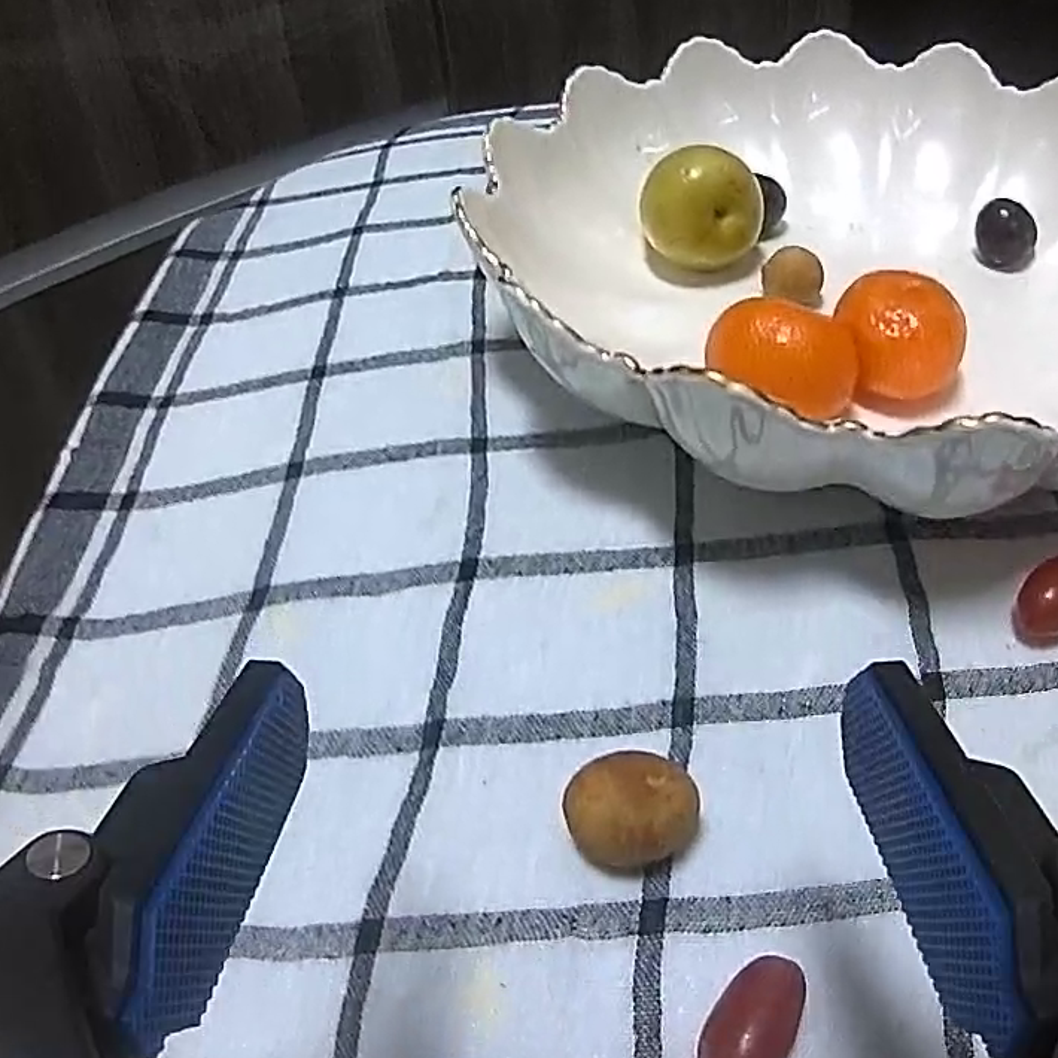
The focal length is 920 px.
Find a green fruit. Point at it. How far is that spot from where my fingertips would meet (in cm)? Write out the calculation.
Where the fingertips would meet: at (572, 675), depth ≈ 13.1 cm
Green fruit: at (701, 210), depth ≈ 33.0 cm
Ahead = object depth - fingertip depth = 33.0 - 13.1 = 19.9 cm
Right of the fingertips ≈ 4.7 cm
Down from the fingertips ≈ -11.8 cm
Straight-line distance = sqrt(ahead^2 + right^2 + down^2) = sqrt(19.9^2 + 4.7^2 + (-11.8)^2) = 23.6 cm
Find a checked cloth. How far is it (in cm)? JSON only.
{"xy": [362, 468], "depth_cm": 29.0}
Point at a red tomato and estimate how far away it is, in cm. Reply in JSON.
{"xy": [753, 1027], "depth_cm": 14.1}
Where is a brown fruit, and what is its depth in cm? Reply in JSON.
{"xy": [631, 811], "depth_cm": 17.3}
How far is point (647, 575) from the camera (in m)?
0.251
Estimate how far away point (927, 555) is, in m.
0.245
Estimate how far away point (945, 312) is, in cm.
27.2
